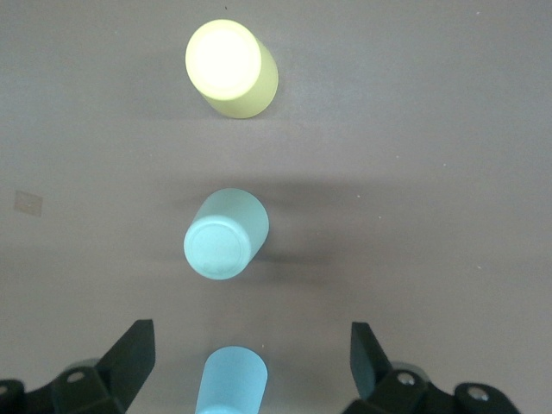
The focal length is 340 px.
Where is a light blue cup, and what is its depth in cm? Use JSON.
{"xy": [227, 233], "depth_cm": 26.9}
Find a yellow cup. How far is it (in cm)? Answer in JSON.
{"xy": [230, 66], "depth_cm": 24.4}
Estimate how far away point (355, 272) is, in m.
0.363
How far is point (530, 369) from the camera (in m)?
0.380
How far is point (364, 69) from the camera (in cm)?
31.9
